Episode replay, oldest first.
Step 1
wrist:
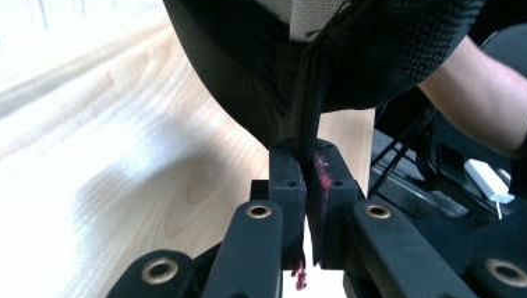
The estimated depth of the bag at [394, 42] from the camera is 0.07 metres.
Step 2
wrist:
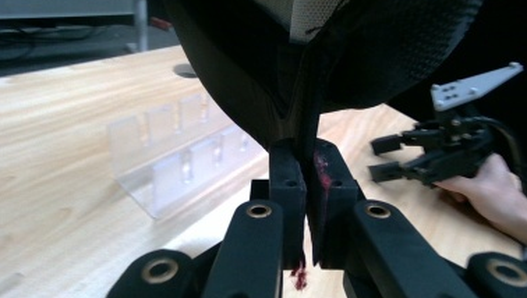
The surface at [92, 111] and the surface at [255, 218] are 0.37 metres apart.
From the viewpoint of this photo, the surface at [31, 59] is 1.58 metres away.
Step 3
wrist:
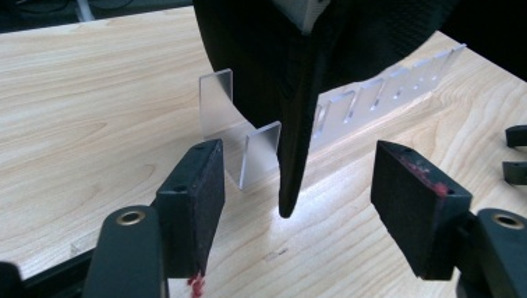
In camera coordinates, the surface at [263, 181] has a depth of 0.25 metres.
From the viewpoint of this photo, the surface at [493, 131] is 0.34 metres away.
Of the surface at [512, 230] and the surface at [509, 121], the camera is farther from the surface at [509, 121].
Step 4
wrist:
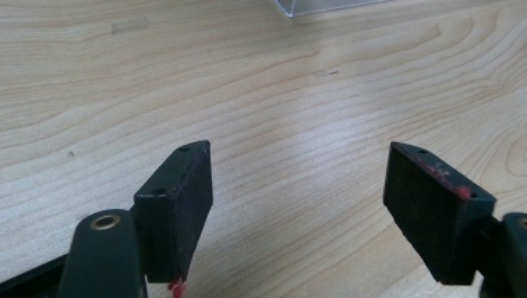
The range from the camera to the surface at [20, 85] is 0.15 metres.
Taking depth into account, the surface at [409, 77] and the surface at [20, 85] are 0.23 metres apart.
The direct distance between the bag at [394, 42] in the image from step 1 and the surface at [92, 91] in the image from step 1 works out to 0.25 metres.
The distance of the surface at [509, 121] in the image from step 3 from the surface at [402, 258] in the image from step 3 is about 0.26 metres.
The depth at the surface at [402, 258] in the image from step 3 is 0.23 metres.
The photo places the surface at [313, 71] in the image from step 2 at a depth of 0.08 metres.
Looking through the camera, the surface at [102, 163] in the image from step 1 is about 0.22 metres away.
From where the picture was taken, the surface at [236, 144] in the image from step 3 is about 0.27 metres away.
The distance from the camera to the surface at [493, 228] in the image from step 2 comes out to 0.37 metres.
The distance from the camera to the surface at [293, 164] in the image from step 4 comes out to 0.16 metres.
